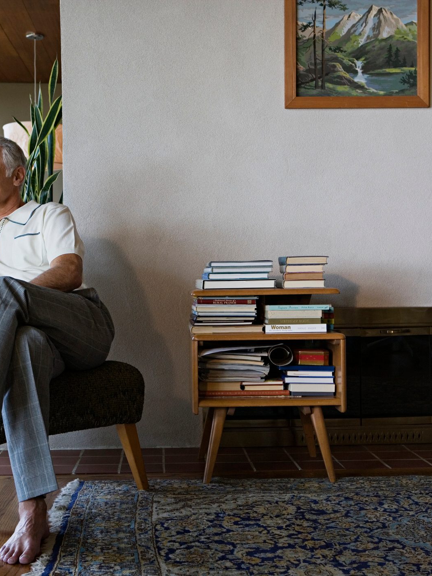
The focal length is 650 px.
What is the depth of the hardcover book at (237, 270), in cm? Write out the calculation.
Endpoints: (203, 270), (272, 269)
Physical span ≈ 23.8 cm
Span in pixels = √((272 - 203)² + (270 - 269)²) = 69 px
Distance = focal length · physical span / span in pixels = 650 · 23.8 / 69 = 224.2 cm
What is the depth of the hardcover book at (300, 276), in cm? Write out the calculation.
Endpoints: (283, 276), (323, 276)
Physical span ≈ 13.8 cm
Span in pixels = 323 - 283 = 40 px
Distance = focal length · physical span / span in pixels = 650 · 13.8 / 40 = 224.2 cm
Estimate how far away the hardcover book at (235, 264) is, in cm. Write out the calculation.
Endpoints: (207, 263), (272, 263)
Physical span ≈ 22.6 cm
Span in pixels = 272 - 207 = 65 px
Distance = focal length · physical span / span in pixels = 650 · 22.6 / 65 = 226.0 cm
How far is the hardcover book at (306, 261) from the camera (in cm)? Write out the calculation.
Endpoints: (278, 261), (327, 259)
Physical span ≈ 17.1 cm
Span in pixels = √((327 - 278)² + (261 - 259)²) = 49 px
Distance = focal length · physical span / span in pixels = 650 · 17.1 / 49 = 226.8 cm
